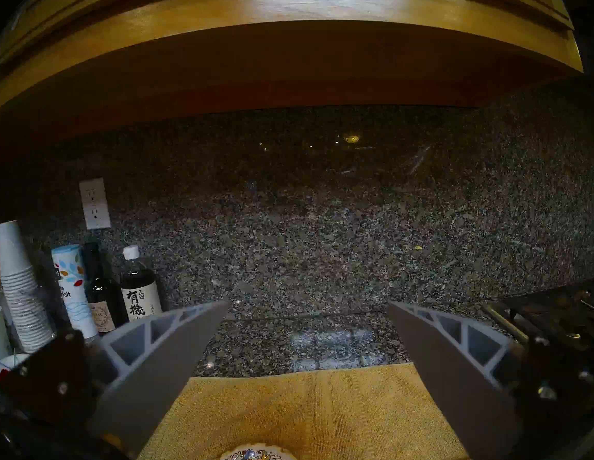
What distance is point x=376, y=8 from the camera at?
20.9 centimeters
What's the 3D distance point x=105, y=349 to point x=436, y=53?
39.9 centimeters
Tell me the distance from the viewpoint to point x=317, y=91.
43.3 centimeters
